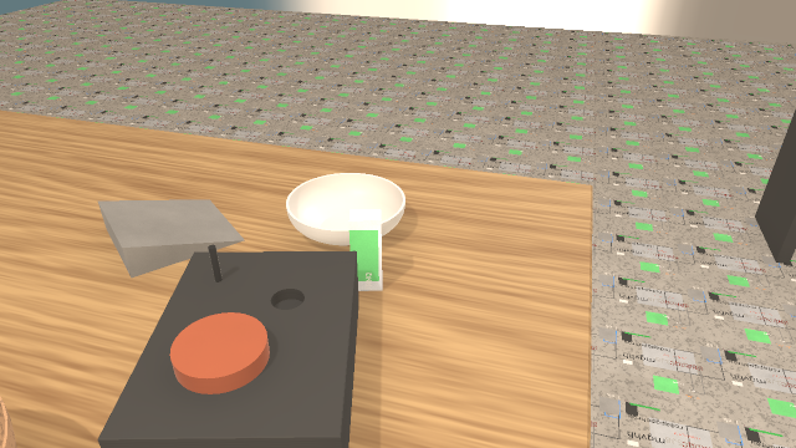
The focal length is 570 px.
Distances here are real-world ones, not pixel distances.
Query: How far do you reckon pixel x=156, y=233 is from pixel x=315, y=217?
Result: approx. 126 millimeters
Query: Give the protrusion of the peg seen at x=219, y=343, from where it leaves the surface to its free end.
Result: approx. 11 millimeters
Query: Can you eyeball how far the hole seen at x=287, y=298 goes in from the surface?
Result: approx. 8 millimeters
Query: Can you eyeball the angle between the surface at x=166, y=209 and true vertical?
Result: approx. 73°
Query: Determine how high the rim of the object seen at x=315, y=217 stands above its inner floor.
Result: approx. 26 millimeters
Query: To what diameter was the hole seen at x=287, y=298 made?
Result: approx. 20 millimeters
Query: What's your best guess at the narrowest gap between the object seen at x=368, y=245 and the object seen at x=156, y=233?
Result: approx. 106 millimeters
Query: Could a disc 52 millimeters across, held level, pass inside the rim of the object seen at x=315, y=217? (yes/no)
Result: yes
